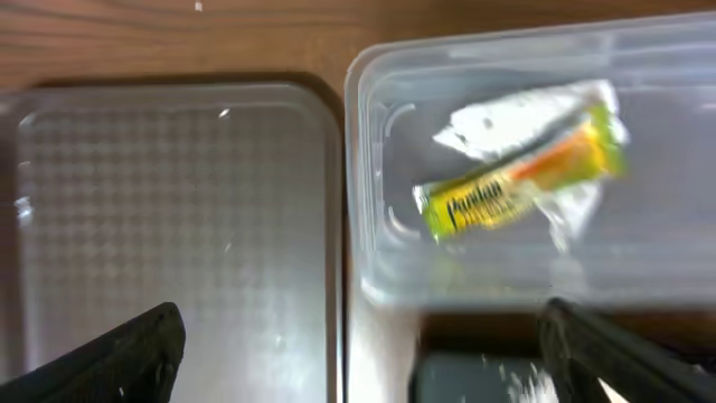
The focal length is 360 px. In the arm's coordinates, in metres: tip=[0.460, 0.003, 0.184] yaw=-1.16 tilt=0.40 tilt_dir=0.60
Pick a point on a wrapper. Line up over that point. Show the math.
Wrapper: pixel (520, 178)
Where the gripper would land: (375, 234)
Offset right in the picture ≈ 0.101 m
Offset up in the picture ≈ 0.044 m
Picture right, in the arm's axes = (cos(yaw), sin(yaw)) = (cos(-1.16), sin(-1.16)) = (0.399, -0.917)
Picture up, in the arm's axes = (-sin(yaw), cos(yaw)) = (0.917, 0.399)
Move = offset right × picture right + offset up × picture up = 0.101 × (0.399, -0.917) + 0.044 × (0.917, 0.399) = (0.081, -0.075) m
New position = tip + move = (0.460, 0.003) + (0.081, -0.075) = (0.541, -0.072) m
Distance to move = √(0.081² + (-0.075)²) = 0.110 m
Lined up before the move (within 0.02 m)? 0.110 ≥ 0.02, so no
